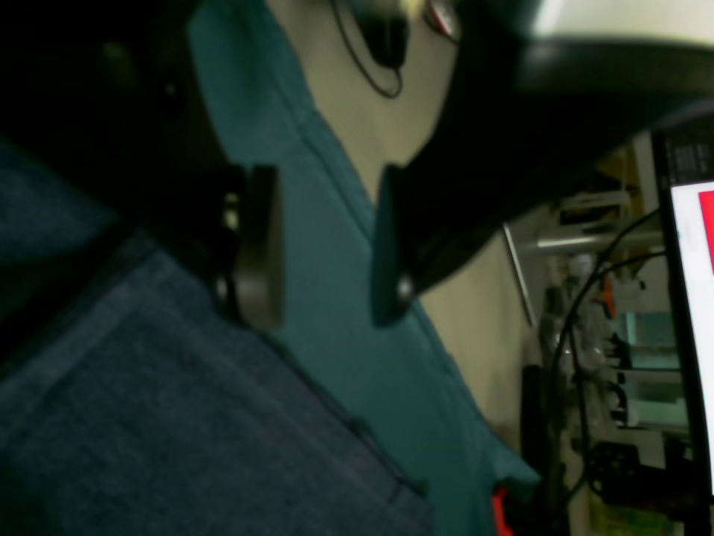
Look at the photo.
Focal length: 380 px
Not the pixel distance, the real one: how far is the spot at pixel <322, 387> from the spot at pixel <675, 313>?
Approximately 48.4 cm.
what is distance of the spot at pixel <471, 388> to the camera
Approximately 45.8 cm.
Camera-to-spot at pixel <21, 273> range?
Approximately 11.9 cm.
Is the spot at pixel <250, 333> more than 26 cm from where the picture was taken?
No.
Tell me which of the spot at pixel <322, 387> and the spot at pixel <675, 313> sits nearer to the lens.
The spot at pixel <322, 387>.
